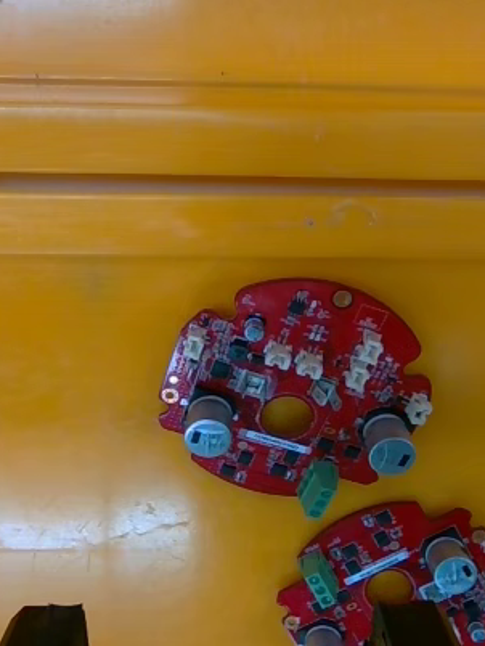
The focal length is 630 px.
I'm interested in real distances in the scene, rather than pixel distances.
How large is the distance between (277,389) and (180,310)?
43 millimetres

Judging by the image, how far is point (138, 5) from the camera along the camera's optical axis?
0.19 meters

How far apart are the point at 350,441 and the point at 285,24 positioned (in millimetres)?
142

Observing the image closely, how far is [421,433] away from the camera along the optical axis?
0.24m

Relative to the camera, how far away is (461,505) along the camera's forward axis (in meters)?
0.25

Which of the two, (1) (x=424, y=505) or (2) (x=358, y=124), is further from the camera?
(1) (x=424, y=505)

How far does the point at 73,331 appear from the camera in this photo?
22.0 cm

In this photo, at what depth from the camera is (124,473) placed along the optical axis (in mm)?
240

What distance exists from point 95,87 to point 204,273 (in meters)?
0.07

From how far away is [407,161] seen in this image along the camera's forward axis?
0.14m

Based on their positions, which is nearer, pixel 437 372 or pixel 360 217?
pixel 360 217

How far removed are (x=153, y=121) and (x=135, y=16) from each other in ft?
0.23

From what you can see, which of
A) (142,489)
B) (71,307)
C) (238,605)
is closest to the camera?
(71,307)

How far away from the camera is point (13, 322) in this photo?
0.714 feet

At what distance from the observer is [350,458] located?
235 millimetres

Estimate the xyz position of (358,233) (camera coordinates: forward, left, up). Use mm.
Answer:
(148, -27, 21)

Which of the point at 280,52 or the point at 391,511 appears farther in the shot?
the point at 391,511

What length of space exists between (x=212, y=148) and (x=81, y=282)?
0.299ft

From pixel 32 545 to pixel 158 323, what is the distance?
0.11m

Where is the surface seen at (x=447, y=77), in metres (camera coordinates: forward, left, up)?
(0.197, -0.064, 0.076)

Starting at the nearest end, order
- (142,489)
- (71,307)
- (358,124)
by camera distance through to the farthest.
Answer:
(358,124) → (71,307) → (142,489)

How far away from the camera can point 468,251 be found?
0.15 metres

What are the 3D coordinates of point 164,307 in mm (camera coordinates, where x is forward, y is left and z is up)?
(218, 27, 5)
